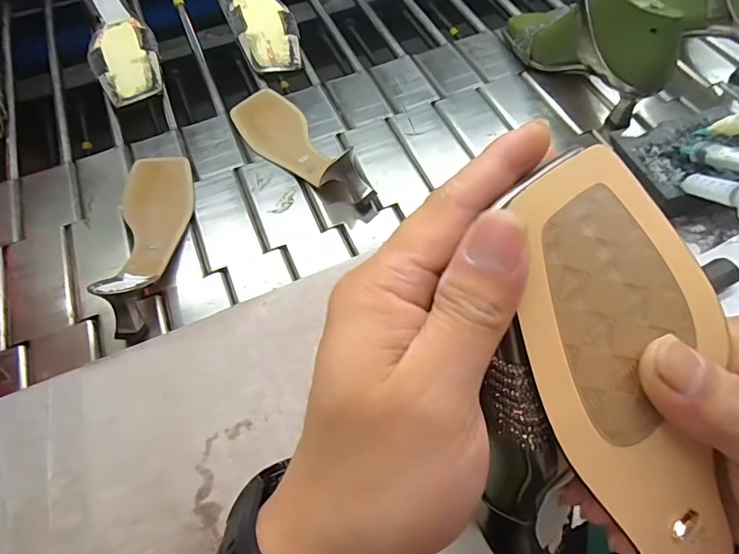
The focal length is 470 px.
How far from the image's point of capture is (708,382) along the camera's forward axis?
150 millimetres

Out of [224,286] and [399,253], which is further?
[224,286]

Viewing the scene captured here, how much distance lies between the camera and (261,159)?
54.1 centimetres

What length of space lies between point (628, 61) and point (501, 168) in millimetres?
446

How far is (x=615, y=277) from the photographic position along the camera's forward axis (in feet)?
0.529

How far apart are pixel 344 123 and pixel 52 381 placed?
0.405 meters

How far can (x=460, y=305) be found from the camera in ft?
0.450

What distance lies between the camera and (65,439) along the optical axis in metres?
0.339

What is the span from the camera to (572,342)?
0.155m

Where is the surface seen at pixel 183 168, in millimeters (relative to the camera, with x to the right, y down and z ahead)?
(-213, -125, 533)

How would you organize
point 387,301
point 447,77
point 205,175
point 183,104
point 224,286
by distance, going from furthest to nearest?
point 183,104
point 447,77
point 205,175
point 224,286
point 387,301

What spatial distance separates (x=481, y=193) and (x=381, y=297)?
4.8cm

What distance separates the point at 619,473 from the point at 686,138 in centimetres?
38.9

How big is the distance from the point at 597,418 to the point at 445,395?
6.2cm

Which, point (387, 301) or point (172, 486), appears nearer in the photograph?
point (387, 301)

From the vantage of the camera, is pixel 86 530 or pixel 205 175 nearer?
pixel 86 530

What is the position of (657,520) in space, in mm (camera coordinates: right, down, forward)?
(102, 86, 166)

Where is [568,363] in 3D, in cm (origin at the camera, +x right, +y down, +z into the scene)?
(6.6, 2.8, 15.4)

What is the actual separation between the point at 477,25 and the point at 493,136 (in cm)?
22.8

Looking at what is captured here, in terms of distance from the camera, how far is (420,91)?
592 millimetres

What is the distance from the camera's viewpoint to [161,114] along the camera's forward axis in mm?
589

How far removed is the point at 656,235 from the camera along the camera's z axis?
6.61 inches

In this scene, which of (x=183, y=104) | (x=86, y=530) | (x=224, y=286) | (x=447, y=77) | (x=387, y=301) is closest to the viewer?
(x=387, y=301)
